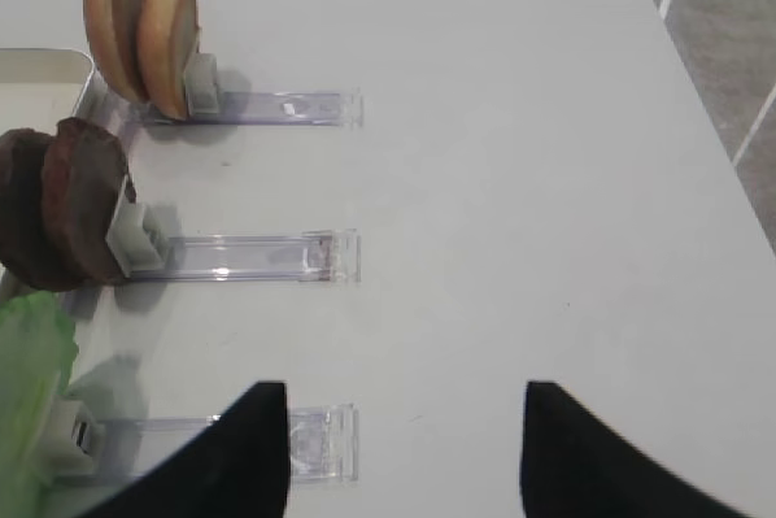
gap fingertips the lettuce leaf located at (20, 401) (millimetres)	223
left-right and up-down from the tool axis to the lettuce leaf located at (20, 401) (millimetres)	left 163; down 75
